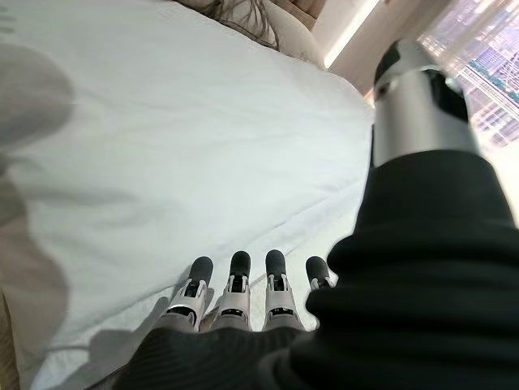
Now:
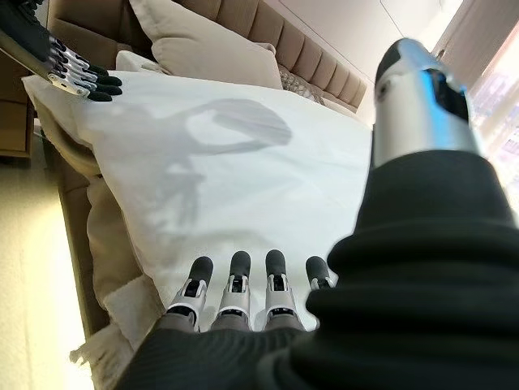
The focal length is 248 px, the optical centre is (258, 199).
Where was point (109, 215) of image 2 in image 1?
out of view
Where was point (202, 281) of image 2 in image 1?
on the gripper
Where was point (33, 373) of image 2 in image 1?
out of view
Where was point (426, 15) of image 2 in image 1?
out of view
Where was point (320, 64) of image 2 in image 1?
out of view
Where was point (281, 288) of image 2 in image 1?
on the gripper
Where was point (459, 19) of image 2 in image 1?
out of view
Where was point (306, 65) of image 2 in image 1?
out of view
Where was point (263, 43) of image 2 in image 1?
out of view
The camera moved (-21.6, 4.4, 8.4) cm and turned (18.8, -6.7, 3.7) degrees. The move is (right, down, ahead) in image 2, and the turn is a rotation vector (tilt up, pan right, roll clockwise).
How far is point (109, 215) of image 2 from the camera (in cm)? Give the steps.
Same point in image 1: out of view, so can't triangulate
Depth ≈ 41.2 cm
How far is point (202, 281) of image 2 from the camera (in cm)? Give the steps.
Same point in image 1: it moves with the camera, so can't triangulate
Depth ≈ 11.6 cm
